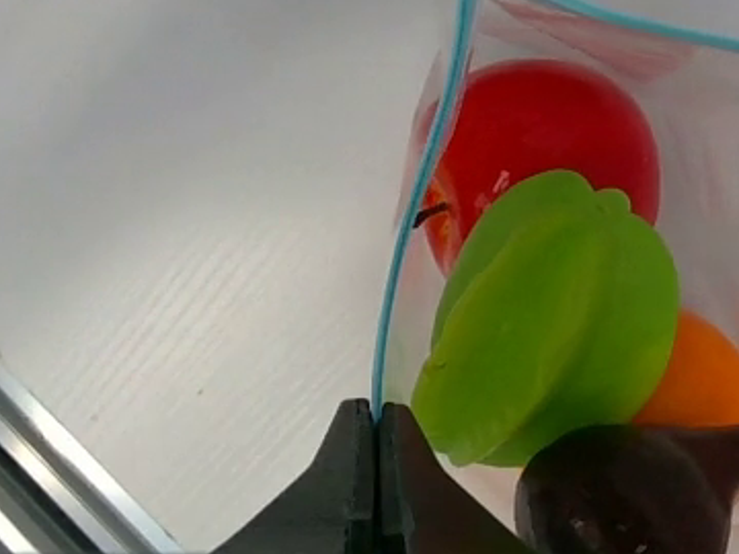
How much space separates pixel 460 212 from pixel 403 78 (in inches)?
3.82

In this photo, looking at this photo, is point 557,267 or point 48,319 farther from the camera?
point 48,319

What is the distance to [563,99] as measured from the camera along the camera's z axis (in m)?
0.231

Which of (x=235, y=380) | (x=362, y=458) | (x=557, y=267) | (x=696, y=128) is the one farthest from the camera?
(x=235, y=380)

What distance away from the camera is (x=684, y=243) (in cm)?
29.4

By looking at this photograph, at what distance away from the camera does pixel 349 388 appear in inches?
12.26

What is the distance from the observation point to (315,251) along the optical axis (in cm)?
31.6

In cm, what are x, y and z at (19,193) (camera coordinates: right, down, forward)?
(-14.4, -3.4, 33.6)

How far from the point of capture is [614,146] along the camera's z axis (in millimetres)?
227

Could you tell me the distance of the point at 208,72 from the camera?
0.325 meters

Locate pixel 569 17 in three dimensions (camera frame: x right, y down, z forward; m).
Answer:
(0.076, -0.098, 0.307)

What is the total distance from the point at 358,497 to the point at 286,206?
0.755ft

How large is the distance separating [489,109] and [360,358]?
11.7cm

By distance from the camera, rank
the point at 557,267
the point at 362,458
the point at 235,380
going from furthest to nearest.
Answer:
1. the point at 235,380
2. the point at 557,267
3. the point at 362,458

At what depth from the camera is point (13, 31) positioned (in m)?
0.338

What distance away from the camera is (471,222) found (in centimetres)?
23.2

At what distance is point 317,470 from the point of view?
0.107 metres

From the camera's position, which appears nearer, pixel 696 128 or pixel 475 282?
pixel 475 282

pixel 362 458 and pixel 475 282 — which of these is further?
pixel 475 282

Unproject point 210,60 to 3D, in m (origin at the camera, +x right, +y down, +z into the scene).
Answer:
(-0.063, -0.086, 0.325)

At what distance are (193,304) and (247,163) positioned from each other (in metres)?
0.060

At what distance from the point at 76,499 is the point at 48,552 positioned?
0.025 meters

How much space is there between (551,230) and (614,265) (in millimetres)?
17
